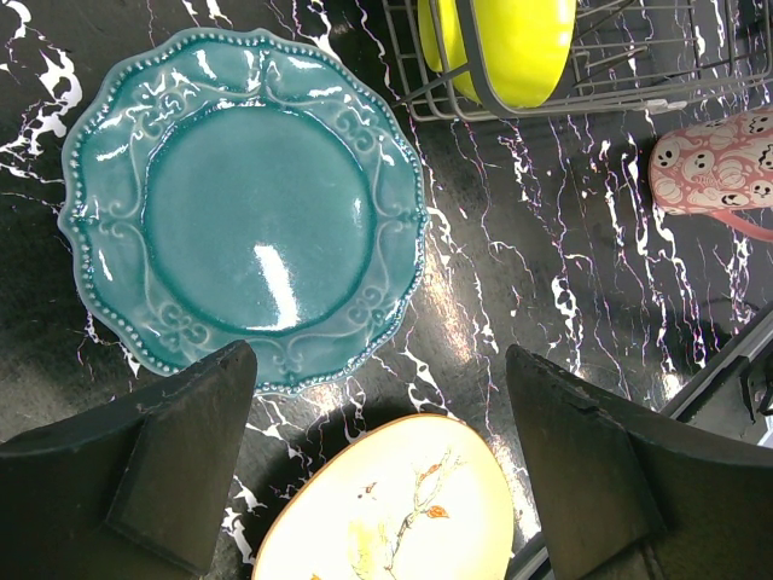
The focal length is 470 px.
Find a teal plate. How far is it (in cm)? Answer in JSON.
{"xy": [245, 204], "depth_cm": 27.3}
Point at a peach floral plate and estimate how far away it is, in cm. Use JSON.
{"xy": [412, 504], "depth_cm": 33.8}
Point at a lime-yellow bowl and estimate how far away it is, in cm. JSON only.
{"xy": [524, 33], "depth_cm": 23.6}
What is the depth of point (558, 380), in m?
0.111
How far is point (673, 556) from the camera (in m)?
0.067
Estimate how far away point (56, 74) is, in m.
0.232
